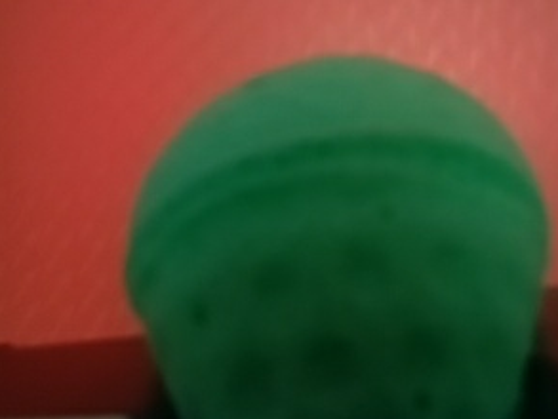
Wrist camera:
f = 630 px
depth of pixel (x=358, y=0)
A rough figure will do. The depth is 7 in.
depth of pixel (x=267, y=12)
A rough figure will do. The depth is 7 in.
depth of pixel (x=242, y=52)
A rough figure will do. The depth is 7 in.
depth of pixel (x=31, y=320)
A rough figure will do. The depth is 8 in.
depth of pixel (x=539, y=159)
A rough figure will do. The depth is 7 in.
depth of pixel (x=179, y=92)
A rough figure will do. The depth is 7 in.
